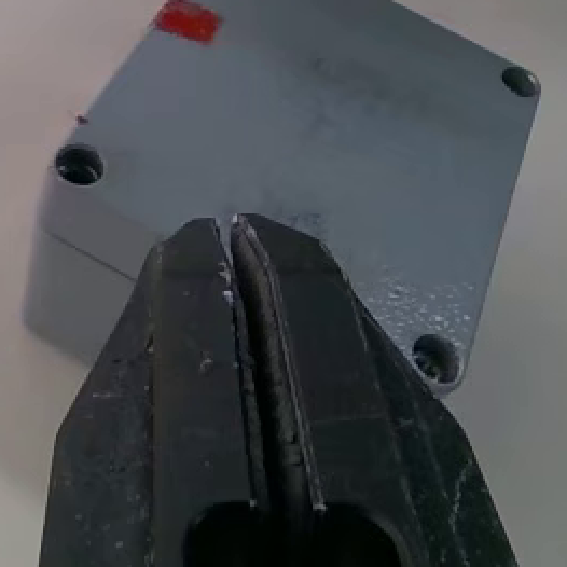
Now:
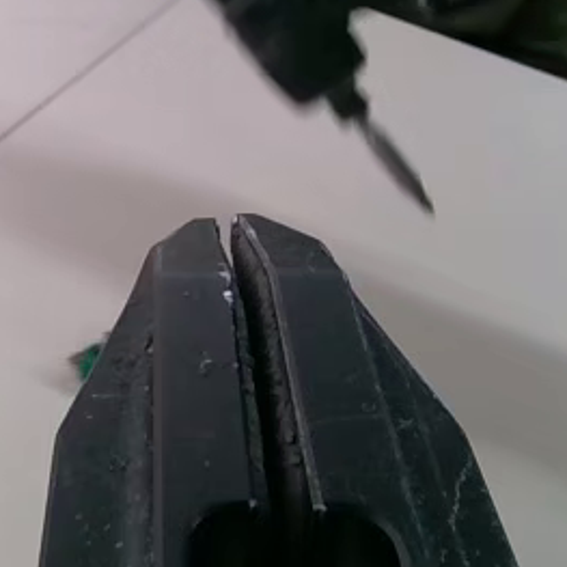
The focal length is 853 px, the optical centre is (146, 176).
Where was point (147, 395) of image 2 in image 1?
on the gripper
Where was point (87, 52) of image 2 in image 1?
out of view
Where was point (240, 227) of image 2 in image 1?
on the gripper
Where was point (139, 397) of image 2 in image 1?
on the gripper
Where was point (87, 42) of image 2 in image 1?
out of view
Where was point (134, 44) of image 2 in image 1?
out of view
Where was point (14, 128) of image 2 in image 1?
out of view
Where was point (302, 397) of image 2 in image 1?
on the gripper
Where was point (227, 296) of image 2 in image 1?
on the gripper
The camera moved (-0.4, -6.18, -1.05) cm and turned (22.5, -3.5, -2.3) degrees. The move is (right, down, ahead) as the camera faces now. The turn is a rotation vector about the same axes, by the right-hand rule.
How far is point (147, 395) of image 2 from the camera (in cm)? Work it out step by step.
Match in image 1: it moves with the camera, so can't triangulate
Estimated depth ≈ 6.8 cm
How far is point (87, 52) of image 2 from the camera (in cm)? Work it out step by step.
Match in image 1: out of view, so can't triangulate
Estimated depth ≈ 55.6 cm
